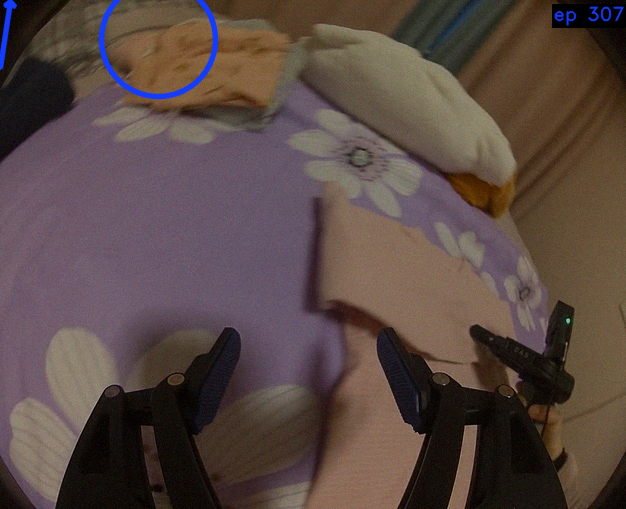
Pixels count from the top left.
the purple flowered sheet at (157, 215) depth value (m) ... 0.178
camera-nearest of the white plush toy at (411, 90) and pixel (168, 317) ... pixel (168, 317)
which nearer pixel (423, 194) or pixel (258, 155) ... pixel (258, 155)
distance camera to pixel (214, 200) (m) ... 0.218
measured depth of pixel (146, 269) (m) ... 0.151
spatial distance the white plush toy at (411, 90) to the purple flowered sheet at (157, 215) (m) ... 0.419
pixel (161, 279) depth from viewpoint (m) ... 0.154
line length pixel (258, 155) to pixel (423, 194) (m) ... 0.308
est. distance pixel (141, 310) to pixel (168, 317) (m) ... 0.021
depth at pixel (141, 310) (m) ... 0.134
